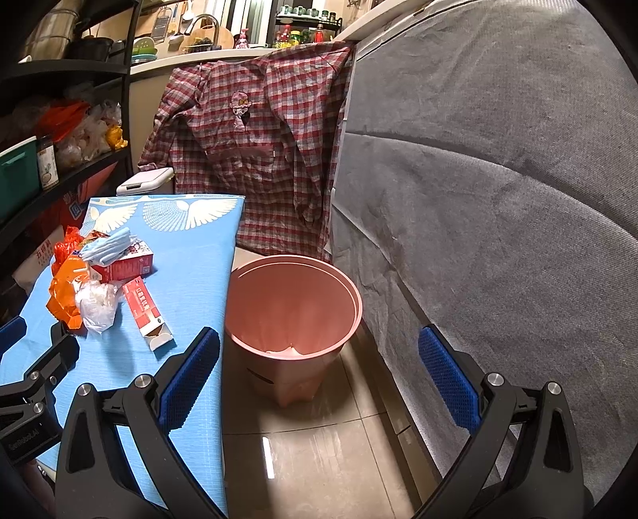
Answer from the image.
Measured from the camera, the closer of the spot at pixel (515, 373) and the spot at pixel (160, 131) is the spot at pixel (515, 373).
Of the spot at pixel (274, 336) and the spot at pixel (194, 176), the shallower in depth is the spot at pixel (274, 336).
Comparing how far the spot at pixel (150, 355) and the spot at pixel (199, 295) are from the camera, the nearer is the spot at pixel (150, 355).
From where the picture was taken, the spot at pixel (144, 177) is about 712 mm away.
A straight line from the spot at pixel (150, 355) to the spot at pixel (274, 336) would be 383 mm long.
